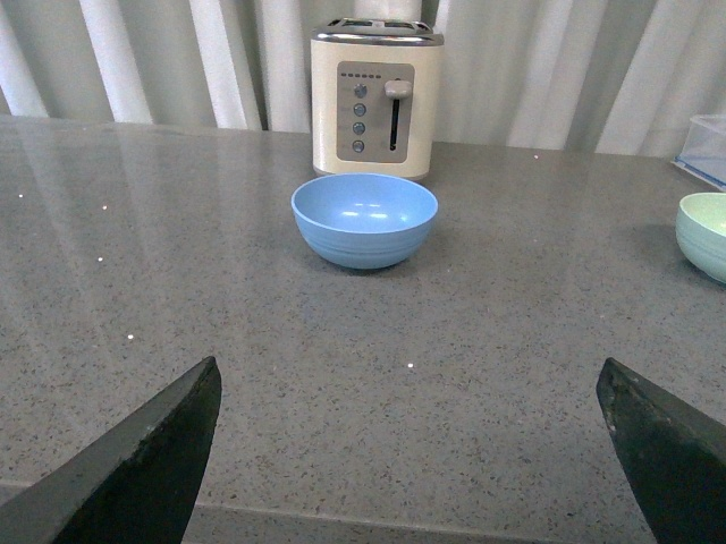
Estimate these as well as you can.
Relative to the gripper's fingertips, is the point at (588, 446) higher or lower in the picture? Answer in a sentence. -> The point at (588, 446) is lower in the picture.
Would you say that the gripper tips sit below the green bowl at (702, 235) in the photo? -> Yes.
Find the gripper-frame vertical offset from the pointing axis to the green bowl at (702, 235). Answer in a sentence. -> Move 101 mm down.
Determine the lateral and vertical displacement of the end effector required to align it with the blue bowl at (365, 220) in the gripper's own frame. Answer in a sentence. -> It's 5 mm to the left and 124 mm down in the gripper's frame.
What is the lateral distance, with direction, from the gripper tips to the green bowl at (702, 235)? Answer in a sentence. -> That's 302 mm to the right.
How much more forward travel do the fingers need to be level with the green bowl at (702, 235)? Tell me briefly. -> 296 mm along the approach axis.
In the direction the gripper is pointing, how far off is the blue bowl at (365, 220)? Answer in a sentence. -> I'd say 386 mm.
